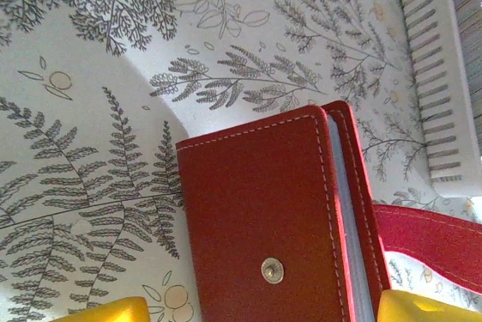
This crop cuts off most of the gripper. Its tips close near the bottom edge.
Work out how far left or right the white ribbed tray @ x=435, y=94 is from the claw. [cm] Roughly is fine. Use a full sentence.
Centering the tool tip on the white ribbed tray @ x=435, y=94 calls for a sideways translation of 13 centimetres to the right.
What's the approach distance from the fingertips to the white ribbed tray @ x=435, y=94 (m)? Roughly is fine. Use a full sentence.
For the fingertips to be even with the white ribbed tray @ x=435, y=94, the arm must advance 0.19 metres.
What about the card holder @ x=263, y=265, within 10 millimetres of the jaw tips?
no
